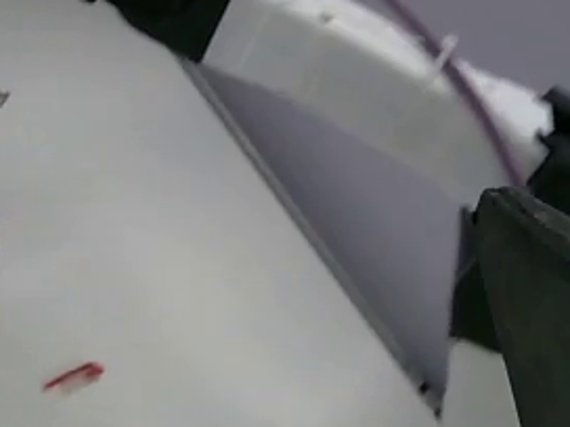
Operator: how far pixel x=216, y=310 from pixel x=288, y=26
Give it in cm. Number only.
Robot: 40.5
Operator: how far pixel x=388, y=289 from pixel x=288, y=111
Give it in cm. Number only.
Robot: 23.5
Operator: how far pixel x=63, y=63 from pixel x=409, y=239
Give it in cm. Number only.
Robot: 41.9
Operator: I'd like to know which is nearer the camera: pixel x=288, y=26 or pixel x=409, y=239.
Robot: pixel x=288, y=26
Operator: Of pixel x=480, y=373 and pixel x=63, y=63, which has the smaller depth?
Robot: pixel x=480, y=373
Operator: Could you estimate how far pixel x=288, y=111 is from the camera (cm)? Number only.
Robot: 96.0
